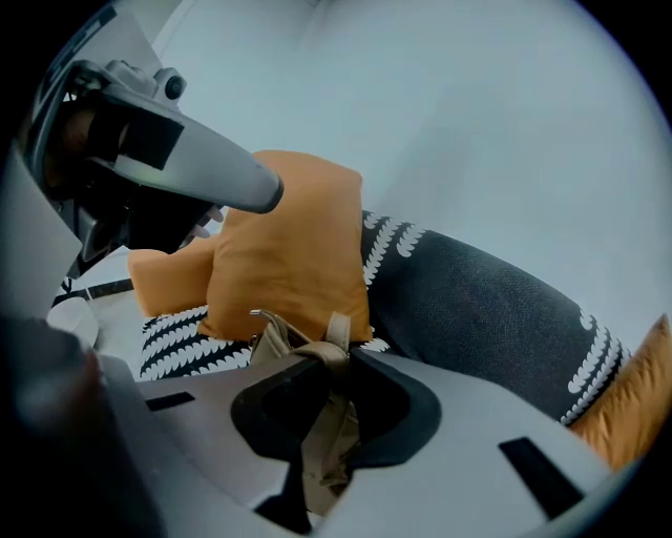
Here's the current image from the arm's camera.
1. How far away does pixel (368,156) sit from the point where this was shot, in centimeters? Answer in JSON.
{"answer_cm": 49.6}
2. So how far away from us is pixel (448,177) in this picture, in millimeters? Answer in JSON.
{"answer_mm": 341}
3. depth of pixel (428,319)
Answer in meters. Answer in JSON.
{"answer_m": 0.353}
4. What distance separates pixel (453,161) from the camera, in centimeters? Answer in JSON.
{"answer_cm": 32.2}
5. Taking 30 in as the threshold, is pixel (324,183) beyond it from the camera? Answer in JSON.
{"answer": false}
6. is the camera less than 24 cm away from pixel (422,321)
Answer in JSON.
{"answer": false}
